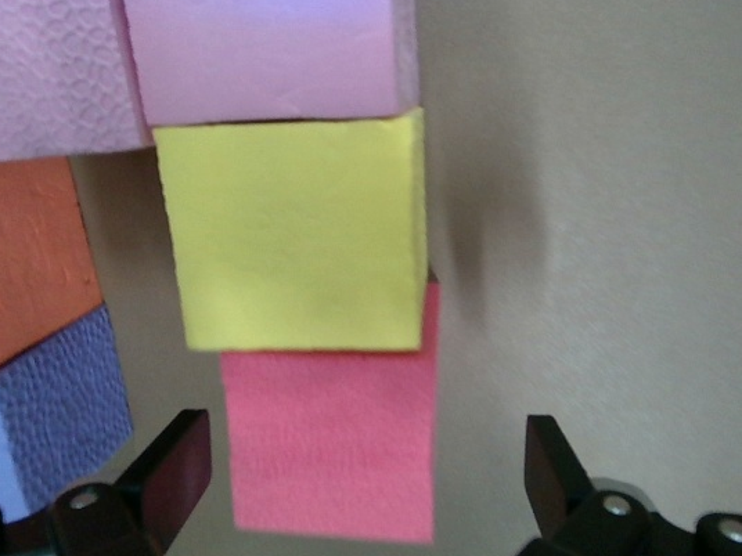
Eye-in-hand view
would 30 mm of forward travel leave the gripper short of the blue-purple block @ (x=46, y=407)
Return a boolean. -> False
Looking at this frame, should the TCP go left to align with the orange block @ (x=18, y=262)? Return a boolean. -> True
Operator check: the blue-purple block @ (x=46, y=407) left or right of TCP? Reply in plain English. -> Horizontally, the blue-purple block @ (x=46, y=407) is offset from the gripper to the left.
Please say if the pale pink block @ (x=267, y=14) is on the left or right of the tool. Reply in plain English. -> The lateral correction needed for the pale pink block @ (x=267, y=14) is to the left.
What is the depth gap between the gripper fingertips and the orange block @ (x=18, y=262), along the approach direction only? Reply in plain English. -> Moving straight along its axis, the tool tip reaches the level of the orange block @ (x=18, y=262) after 1 cm.
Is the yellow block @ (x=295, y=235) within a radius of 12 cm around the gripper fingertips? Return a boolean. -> True
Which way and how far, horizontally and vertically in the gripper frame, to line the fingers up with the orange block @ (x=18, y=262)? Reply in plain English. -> To line the gripper up with the orange block @ (x=18, y=262) in its own frame, it should move 11 cm to the left and 5 cm up.
